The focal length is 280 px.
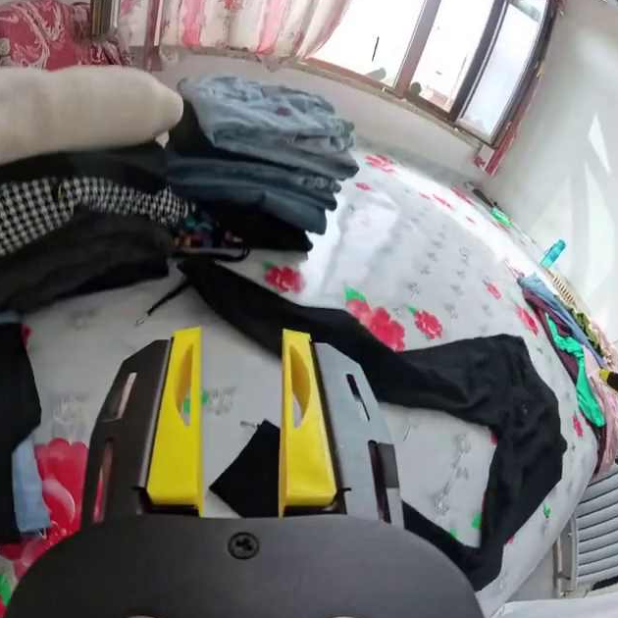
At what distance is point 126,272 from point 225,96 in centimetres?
34.0

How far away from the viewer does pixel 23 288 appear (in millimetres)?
231

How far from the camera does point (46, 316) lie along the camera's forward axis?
0.284 metres

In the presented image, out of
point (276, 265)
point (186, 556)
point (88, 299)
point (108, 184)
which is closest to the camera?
point (186, 556)

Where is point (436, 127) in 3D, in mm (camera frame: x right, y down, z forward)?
(942, -1253, 1637)

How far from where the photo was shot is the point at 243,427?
1.004 ft

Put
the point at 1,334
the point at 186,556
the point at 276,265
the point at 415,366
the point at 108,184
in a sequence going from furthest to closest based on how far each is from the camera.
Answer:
the point at 276,265
the point at 415,366
the point at 108,184
the point at 1,334
the point at 186,556

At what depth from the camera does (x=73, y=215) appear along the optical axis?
0.256 m

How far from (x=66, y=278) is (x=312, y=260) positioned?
1.494 ft

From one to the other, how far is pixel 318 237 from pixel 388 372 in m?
0.368

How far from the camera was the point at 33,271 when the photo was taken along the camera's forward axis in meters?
0.239

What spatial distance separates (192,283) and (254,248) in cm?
16.3

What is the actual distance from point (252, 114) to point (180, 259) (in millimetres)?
274

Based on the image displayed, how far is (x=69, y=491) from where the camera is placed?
17.2cm

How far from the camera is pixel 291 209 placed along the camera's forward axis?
0.479 metres

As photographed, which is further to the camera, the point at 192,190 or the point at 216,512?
the point at 192,190

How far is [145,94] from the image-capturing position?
245 millimetres

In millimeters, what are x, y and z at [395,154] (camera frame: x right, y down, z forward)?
(632, -1046, 1732)

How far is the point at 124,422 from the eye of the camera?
6.4cm

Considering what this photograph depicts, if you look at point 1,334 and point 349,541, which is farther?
point 1,334

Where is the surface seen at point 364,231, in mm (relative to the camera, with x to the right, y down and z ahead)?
(159, -216, 763)

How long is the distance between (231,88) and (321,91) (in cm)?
118.9

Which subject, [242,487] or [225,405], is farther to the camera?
[225,405]
